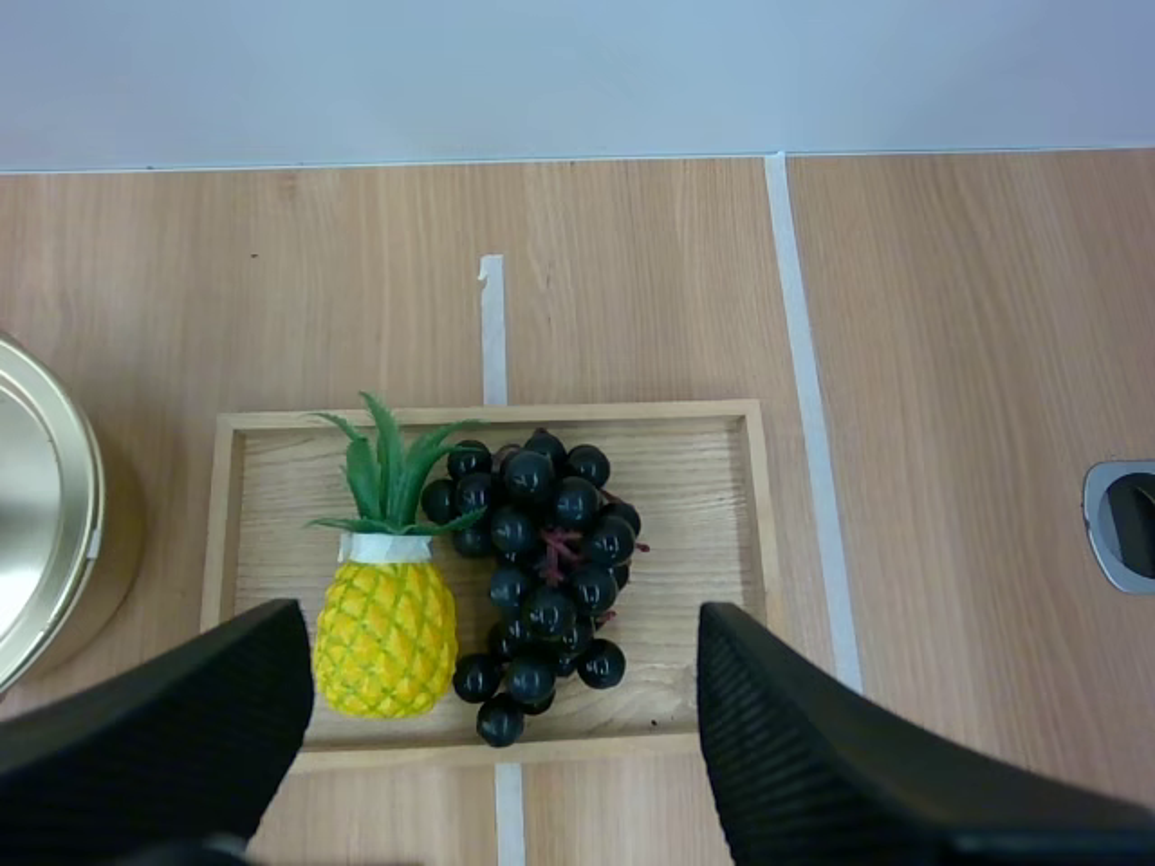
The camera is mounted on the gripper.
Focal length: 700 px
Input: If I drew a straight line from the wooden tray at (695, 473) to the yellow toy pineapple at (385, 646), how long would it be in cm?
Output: 16.6 centimetres
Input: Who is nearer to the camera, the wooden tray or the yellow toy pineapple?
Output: the yellow toy pineapple
